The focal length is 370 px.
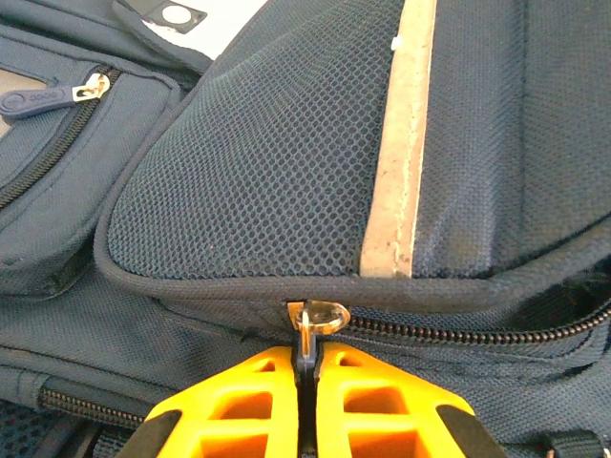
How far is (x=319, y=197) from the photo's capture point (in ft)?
0.27

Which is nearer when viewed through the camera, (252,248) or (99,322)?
(252,248)

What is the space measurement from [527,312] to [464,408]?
4.9cm

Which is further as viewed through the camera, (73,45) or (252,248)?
(73,45)

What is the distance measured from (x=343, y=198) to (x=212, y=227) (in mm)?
33

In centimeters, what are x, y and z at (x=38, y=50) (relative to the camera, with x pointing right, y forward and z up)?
(-12.4, 17.3, 8.3)

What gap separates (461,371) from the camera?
0.341ft

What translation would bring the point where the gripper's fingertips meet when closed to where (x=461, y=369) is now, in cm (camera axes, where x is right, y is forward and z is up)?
(4.4, 1.0, -0.6)

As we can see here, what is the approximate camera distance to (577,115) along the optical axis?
7.3 centimetres

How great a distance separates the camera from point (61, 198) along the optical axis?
0.13 m

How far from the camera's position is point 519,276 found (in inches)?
2.52

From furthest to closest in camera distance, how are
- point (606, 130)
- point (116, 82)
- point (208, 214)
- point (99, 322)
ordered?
point (116, 82), point (99, 322), point (208, 214), point (606, 130)

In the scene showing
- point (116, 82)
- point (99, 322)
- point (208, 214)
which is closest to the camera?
point (208, 214)

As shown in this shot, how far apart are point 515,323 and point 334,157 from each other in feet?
0.22

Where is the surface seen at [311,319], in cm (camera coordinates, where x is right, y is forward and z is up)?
(0.2, 8.0, -2.0)

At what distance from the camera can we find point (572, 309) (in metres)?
0.10

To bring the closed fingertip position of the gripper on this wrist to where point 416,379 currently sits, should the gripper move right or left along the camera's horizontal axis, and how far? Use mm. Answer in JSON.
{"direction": "right", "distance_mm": 21}

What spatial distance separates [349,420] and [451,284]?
0.03 meters

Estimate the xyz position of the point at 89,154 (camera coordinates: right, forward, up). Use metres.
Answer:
(-0.083, 0.145, 0.028)

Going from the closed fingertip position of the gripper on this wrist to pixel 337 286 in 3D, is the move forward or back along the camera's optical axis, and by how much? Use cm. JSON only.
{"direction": "back", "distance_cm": 2.0}

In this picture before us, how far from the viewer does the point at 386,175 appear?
0.08 metres

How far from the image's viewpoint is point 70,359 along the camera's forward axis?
120mm

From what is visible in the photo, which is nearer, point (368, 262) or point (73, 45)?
point (368, 262)

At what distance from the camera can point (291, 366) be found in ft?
0.26

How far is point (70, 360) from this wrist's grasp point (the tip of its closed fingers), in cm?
8.2

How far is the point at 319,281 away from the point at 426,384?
1.09 inches

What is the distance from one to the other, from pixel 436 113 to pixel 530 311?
0.193 feet
